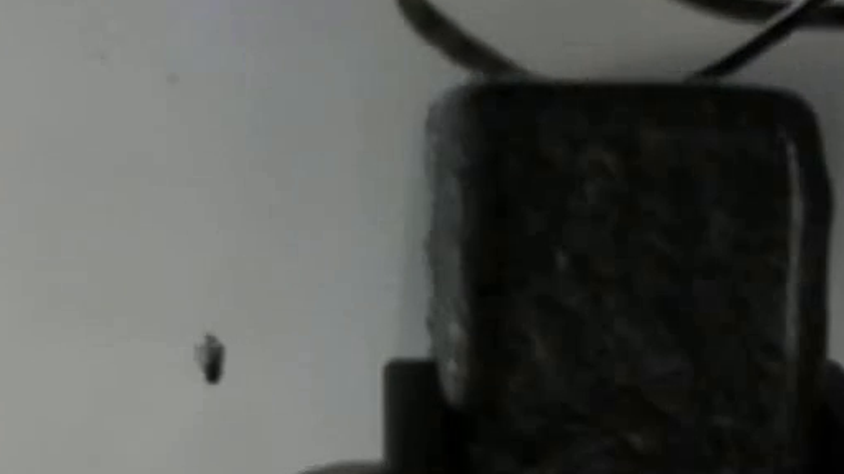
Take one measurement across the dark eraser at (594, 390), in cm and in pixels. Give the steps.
Physical size: about 4.5 cm
Edge pixels: (445, 390), (816, 390)
Apparent size = 816 - 445 = 371 px
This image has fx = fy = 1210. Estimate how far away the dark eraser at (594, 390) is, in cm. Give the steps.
Depth = focal length * physical size / apparent size = 1210 * 4.5 / 371 = 14.7 cm
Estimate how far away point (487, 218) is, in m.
0.145
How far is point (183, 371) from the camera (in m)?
0.187
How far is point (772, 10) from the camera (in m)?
0.193
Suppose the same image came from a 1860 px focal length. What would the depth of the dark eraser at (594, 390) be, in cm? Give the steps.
Depth = focal length * physical size / apparent size = 1860 * 4.5 / 371 = 22.6 cm
